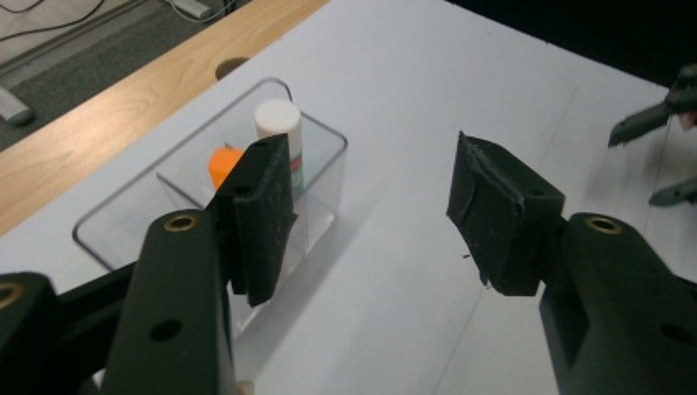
Would you say the surface at (554,114) sits under 18 centimetres away from the camera?
No
quick q: the surface at (538,334) farther from cam than the surface at (406,173)?
No
The surface at (418,140) or the surface at (112,74): which one is nearer the camera?
The surface at (418,140)
please estimate depth for the surface at (400,165)
In cm, please. A rough figure will do.
31 centimetres
Depth estimate for the surface at (396,111), please. In cm, please. A rough figure will do.
35 centimetres
